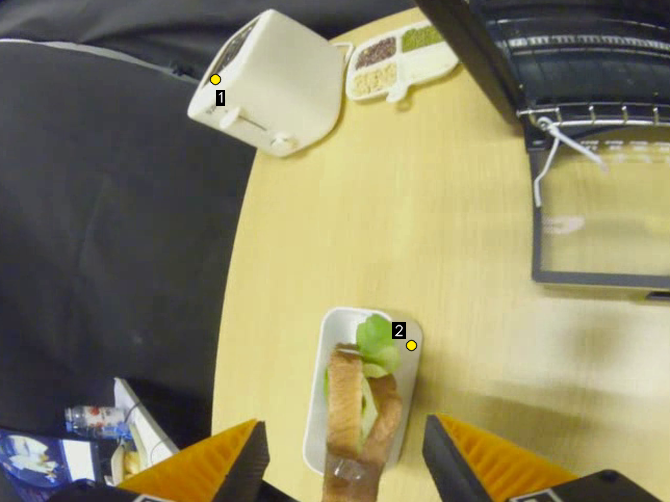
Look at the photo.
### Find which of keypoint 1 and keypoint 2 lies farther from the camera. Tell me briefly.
Out of keypoint 1 and keypoint 2, the one further from the camera is keypoint 1.

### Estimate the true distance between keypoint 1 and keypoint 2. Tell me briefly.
Taking depth into account, keypoint 1 and keypoint 2 are 0.376 meters apart.

